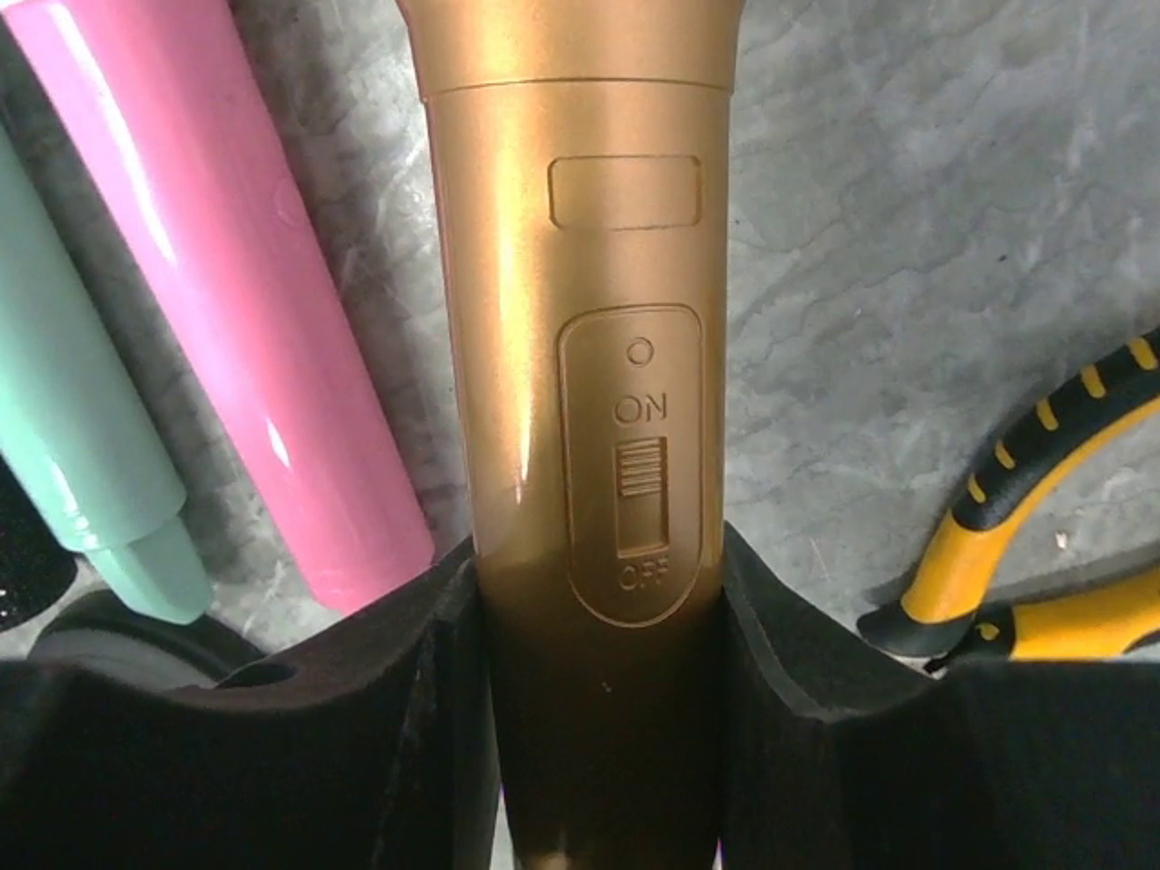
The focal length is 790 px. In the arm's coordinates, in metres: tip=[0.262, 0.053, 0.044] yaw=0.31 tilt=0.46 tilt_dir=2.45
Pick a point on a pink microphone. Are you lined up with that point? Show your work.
Pink microphone: pixel (142, 71)
Spot straight below the gripper: (662, 439)
Error right in the picture ≈ -0.082 m
Error up in the picture ≈ 0.079 m
Picture right, in the arm's axes = (cos(yaw), sin(yaw)) = (cos(0.31), sin(0.31)) = (0.952, 0.305)
Picture up, in the arm's axes = (-sin(yaw), cos(yaw)) = (-0.305, 0.952)
Move = error right * picture right + error up * picture up = -0.082 * (0.952, 0.305) + 0.079 * (-0.305, 0.952) = (-0.102, 0.050) m
New position = tip + move = (0.262, 0.053) + (-0.102, 0.050) = (0.160, 0.103) m
Length of the move = sqrt((-0.102)^2 + 0.050^2) = 0.114 m
Lined up (within 0.02 m)? 0.114 >= 0.02, so no
